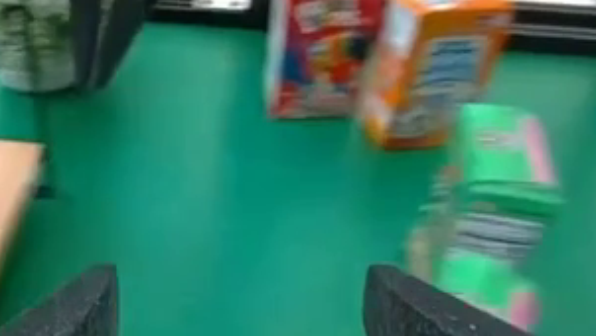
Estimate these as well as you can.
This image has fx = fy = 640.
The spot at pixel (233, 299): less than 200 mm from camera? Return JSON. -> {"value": false}
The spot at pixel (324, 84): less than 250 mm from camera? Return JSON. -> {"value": false}
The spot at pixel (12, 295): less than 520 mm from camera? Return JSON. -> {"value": true}
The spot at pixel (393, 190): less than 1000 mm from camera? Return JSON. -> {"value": true}
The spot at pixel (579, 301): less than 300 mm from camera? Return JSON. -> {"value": false}
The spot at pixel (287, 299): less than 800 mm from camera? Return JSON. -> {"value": true}
